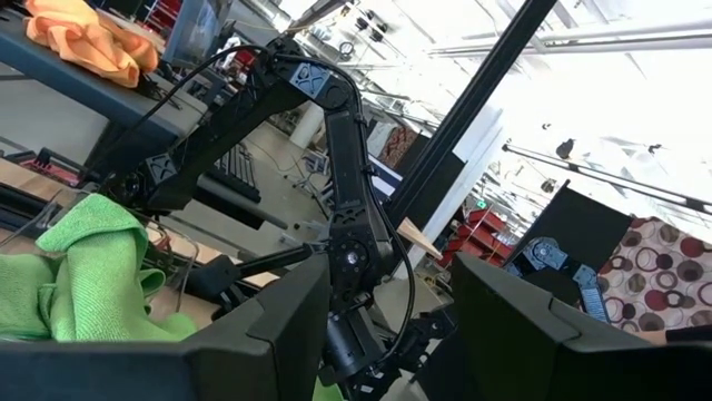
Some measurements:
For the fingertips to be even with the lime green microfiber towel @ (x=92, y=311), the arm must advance 13.8 cm.
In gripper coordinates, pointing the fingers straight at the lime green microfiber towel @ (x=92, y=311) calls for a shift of 22.0 cm to the left and 12.0 cm down.
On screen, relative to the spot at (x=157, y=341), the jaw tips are higher.
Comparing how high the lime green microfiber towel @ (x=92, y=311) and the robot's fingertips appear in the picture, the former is lower.
